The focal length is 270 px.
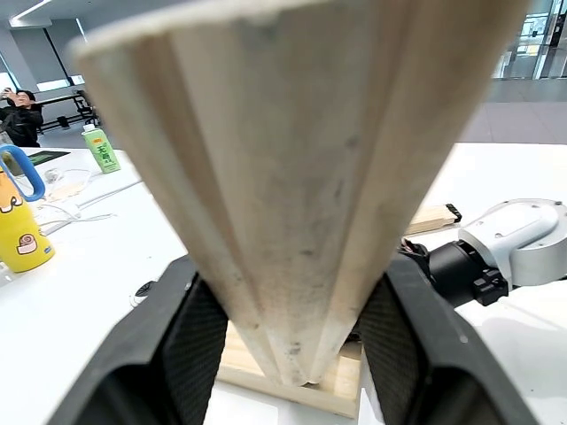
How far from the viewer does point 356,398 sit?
0.664ft

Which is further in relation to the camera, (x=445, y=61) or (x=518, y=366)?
(x=518, y=366)

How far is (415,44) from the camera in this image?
3.5cm

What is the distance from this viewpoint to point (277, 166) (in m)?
0.043

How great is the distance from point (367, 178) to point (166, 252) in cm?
44.0

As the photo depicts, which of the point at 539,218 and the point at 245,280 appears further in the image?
the point at 539,218

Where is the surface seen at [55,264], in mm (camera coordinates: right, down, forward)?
(-395, 55, 453)

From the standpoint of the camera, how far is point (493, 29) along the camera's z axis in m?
0.034

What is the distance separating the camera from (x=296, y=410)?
217 mm

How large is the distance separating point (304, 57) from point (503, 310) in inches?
13.12

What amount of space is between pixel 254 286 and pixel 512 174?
60.5 centimetres

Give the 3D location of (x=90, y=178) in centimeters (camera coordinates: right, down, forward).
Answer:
(-60.1, -16.1, 81.5)

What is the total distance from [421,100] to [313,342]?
0.076 m

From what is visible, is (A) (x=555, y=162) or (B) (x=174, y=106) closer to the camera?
(B) (x=174, y=106)

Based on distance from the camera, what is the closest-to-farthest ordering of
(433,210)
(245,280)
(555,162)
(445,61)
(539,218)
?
1. (445,61)
2. (245,280)
3. (539,218)
4. (433,210)
5. (555,162)

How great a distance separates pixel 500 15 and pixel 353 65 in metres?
0.019

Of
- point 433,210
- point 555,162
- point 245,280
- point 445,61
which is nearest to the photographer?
point 445,61

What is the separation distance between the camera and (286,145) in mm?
41

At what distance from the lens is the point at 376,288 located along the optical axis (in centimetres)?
6.9

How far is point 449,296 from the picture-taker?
20.9 centimetres

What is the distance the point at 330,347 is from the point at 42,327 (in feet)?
1.339

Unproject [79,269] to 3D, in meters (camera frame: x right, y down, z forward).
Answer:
(-0.335, 0.061, 0.429)

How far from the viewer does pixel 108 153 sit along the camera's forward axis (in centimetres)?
82.6
